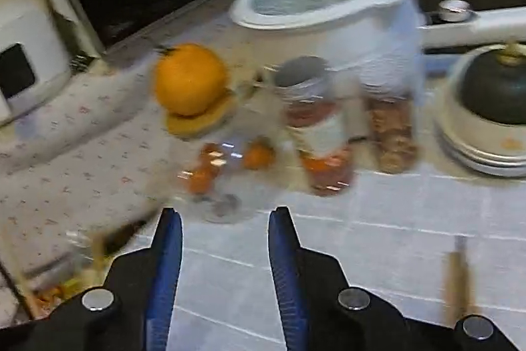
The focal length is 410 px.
Starting at the white cooker at (333,13) in the picture, which direction, left or right, leads horizontally to the green squash at (506,87)?
right
Would the left arm have the shorter reach to the loose chopsticks at (456,277), if arms stood at the photo's left and right edges?
no
Seen from behind a backlit sign showing this photo, does the loose chopsticks at (456,277) appear to the left or right of the white cooker at (333,13)?
left
Which of the orange at (189,78) or the loose chopsticks at (456,277) survives longer if the picture is cropped downward from its top?
the loose chopsticks
Suppose something hits the orange at (189,78) on the side opposite the green squash at (506,87). Does the orange at (189,78) move left or right in the image?
right
